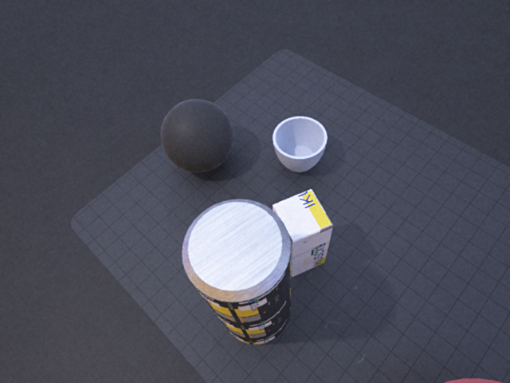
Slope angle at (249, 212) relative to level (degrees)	0°
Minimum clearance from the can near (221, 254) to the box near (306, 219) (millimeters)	12 mm
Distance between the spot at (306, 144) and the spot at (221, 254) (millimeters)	213 mm
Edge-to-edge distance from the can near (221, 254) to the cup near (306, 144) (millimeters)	97 mm
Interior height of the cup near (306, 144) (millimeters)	31 mm
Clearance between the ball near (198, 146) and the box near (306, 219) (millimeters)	85 mm
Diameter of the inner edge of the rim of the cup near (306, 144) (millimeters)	44 mm
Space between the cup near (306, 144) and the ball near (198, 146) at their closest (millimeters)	37 mm
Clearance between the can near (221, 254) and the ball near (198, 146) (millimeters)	99 mm
